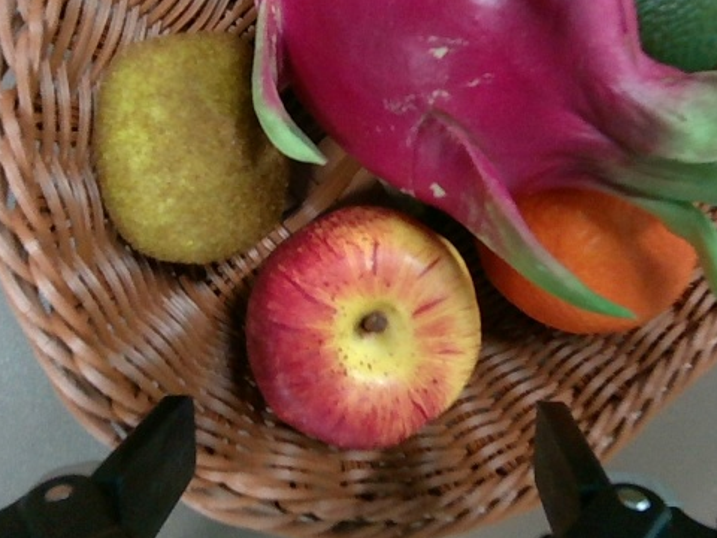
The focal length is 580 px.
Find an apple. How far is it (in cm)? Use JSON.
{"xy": [362, 322], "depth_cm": 16.1}
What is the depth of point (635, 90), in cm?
13.7
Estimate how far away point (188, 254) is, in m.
0.165
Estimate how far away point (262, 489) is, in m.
0.164
